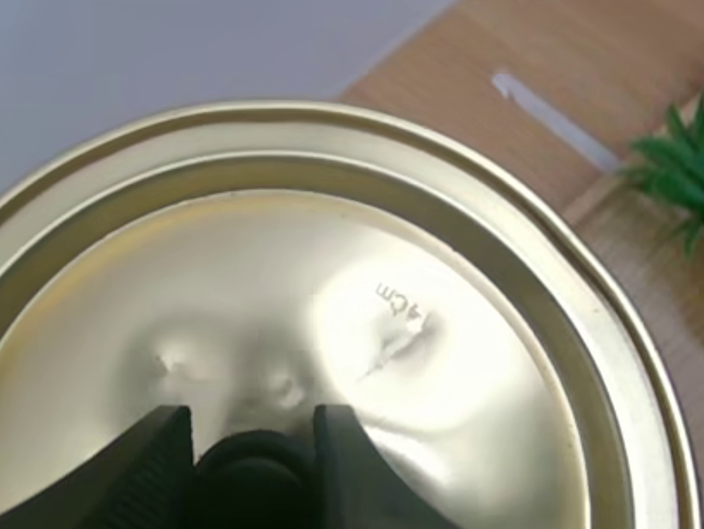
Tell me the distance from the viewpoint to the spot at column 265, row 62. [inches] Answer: 15.4 in from the camera.
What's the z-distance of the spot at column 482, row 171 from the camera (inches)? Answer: 5.5 in, roughly.
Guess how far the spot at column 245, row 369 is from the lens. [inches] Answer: Depth: 5.5 in.
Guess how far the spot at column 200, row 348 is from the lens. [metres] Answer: It's 0.142 m away.
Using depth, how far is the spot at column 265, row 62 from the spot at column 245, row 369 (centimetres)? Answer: Best guess: 28.9 cm.
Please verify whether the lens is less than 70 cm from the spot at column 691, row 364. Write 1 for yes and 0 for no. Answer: 1
